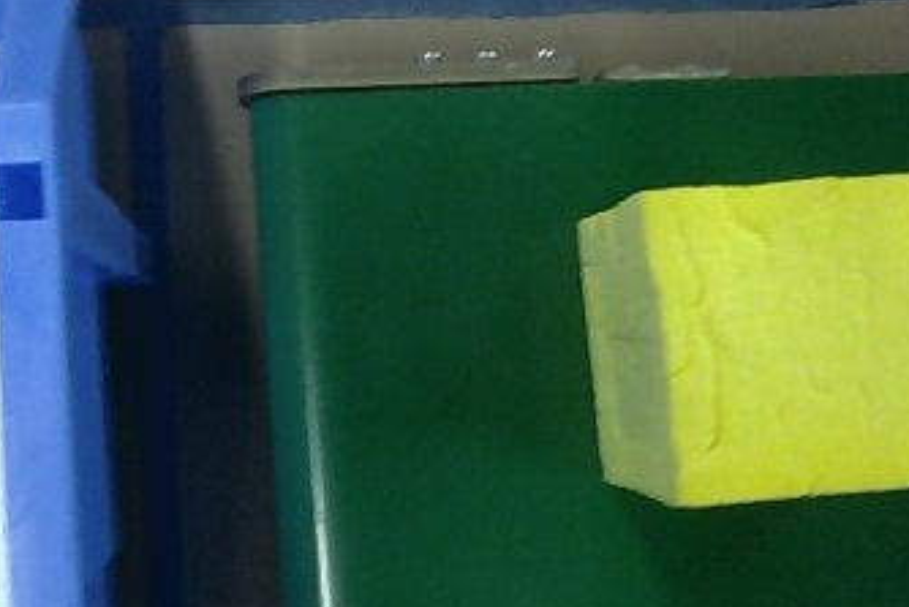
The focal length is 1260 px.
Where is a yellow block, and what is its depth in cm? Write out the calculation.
Position in the image: (766, 317)
Endpoints: (757, 186), (784, 497)
Size in the image = √((784 − 757)² + (497 − 186)²) = 312 px
Actual size ≈ 6.1 cm
Depth = focal length × actual size / size in the image = 1260 × 6.1 / 312 = 24.6 cm
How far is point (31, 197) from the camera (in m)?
0.220
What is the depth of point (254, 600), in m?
0.350
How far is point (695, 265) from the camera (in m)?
0.247
